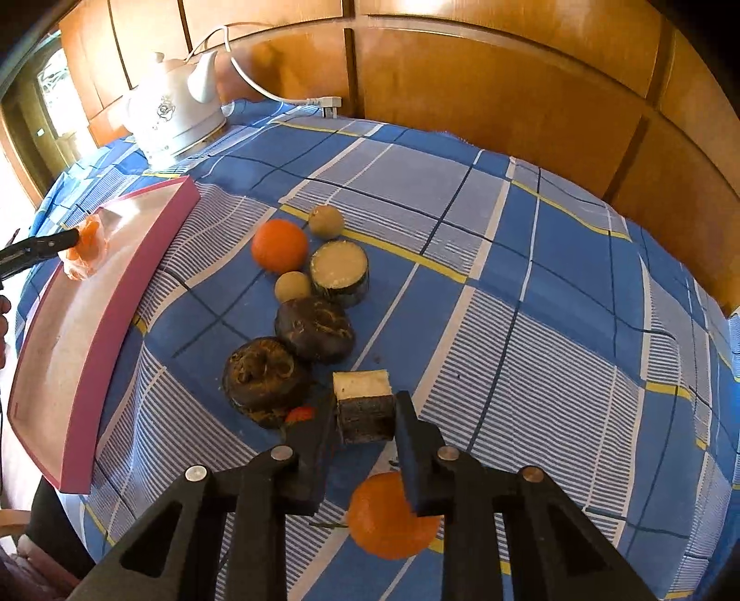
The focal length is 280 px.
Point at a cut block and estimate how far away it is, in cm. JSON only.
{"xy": [363, 407], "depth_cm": 11.4}
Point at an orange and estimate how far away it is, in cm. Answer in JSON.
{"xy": [386, 518], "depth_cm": 9.1}
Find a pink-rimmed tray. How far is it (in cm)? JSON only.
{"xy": [139, 259], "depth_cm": 16.8}
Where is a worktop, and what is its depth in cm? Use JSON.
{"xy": [532, 324], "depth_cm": 16.6}
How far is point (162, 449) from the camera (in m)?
0.118
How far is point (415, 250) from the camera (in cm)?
19.8
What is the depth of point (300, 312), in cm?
14.8
